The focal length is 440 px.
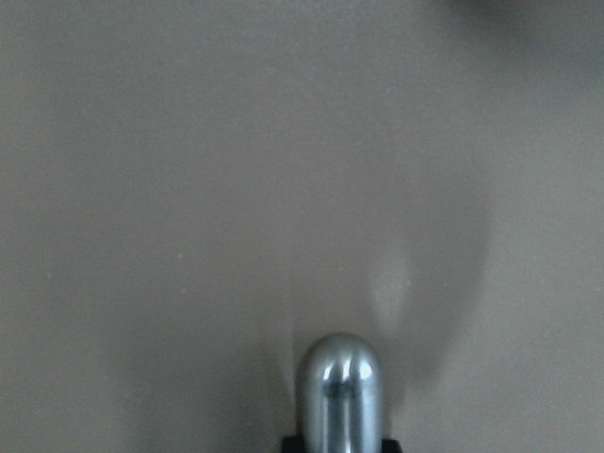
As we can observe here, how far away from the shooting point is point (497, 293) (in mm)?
141

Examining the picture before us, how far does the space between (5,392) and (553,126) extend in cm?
19.1

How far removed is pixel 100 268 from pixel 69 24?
0.069 meters

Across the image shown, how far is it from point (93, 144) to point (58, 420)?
3.65 inches

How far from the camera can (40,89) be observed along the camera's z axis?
0.396 ft

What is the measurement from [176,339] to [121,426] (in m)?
0.038

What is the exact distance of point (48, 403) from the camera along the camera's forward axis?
5.63 inches

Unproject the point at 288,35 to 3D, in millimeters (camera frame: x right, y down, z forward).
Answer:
(-4, -52, 121)

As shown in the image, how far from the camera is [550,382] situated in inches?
5.91

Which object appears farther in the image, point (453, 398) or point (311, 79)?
point (453, 398)

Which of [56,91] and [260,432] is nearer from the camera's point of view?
[56,91]

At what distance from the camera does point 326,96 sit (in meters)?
0.125

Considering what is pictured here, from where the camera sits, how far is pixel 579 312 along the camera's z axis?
0.474 feet

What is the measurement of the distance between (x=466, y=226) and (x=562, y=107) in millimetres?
44

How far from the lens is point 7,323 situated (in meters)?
0.136

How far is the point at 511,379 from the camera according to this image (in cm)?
14.9

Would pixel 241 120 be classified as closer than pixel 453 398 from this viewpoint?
Yes

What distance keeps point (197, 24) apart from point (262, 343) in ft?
0.318

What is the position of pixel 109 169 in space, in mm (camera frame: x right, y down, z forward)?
(-56, -16, 127)

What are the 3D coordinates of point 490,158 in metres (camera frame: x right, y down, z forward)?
(0.056, -0.020, 0.131)

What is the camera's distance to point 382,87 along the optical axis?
12.5 centimetres
